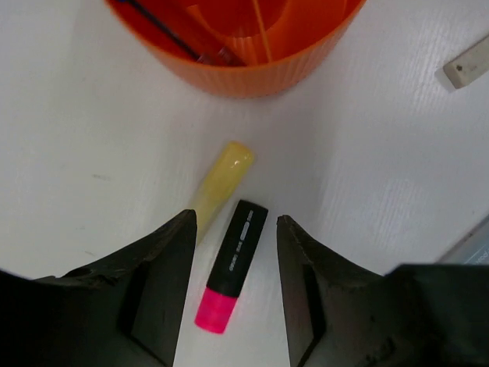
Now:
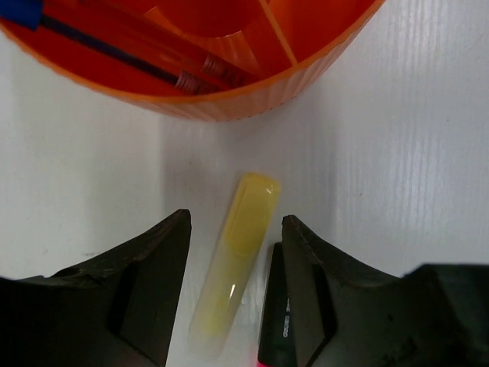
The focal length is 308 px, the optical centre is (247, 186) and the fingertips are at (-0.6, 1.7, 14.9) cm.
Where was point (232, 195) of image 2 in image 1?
[218, 155]
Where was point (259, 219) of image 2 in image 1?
[233, 177]
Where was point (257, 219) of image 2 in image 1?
[232, 176]
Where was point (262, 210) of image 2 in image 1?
[237, 169]
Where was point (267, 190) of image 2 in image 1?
[243, 157]
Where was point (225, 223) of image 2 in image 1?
[207, 173]
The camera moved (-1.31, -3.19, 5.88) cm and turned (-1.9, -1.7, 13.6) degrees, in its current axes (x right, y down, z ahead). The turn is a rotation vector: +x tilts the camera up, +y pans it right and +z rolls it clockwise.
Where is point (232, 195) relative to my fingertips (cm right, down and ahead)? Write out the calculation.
Same point in image 1: (218, 155)
Lens distortion: small
With the camera's turn undone = (218, 155) rotated by (1.9, 1.7, -13.6) degrees = (219, 151)
Disparity in y = 151 - 195 = -44 px
Pixels from centre = 151 - 186 = -35 px
Depth = (focal length * move down - pixels from centre * move ahead) / disparity = (308 * (-3.19) - (-35) * 5.88) / (-44) = (-982.52 - (-205.8)) / (-44) = -776.72 / (-44) = 17.7 cm
Right of the camera = (x - centre x) * depth / focal length = (232 - 247) * 17.7 / 308 = -0.9 cm
Down from the camera = (y - centre y) * depth / focal length = (195 - 186) * 17.7 / 308 = 0.5 cm
Offset = (right, down, depth) - fingertips = (-0.9, 0.5, 17.7) - (-0.6, 1.7, 14.9) = (-0.3, -1.2, 2.8) cm
Would closing now pinch that exact spot? no
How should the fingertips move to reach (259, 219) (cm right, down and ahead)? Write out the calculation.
Same point in image 1: (233, 177)
Lens distortion: small
With the camera's turn undone = (233, 177) rotated by (1.9, 1.7, -13.6) degrees = (239, 169)
Disparity in y = 169 - 219 = -50 px
Pixels from centre = 169 - 186 = -17 px
Depth = (focal length * move down - pixels from centre * move ahead) / disparity = (308 * (-3.19) - (-17) * 5.88) / (-50) = (-982.52 - (-99.96)) / (-50) = -882.56 / (-50) = 17.7 cm
Right of the camera = (x - centre x) * depth / focal length = (259 - 247) * 17.7 / 308 = 0.7 cm
Down from the camera = (y - centre y) * depth / focal length = (219 - 186) * 17.7 / 308 = 1.9 cm
Offset = (right, down, depth) - fingertips = (0.7, 1.9, 17.7) - (-0.6, 1.7, 14.9) = (1.3, 0.2, 2.8) cm
Would closing now pinch that exact spot? no
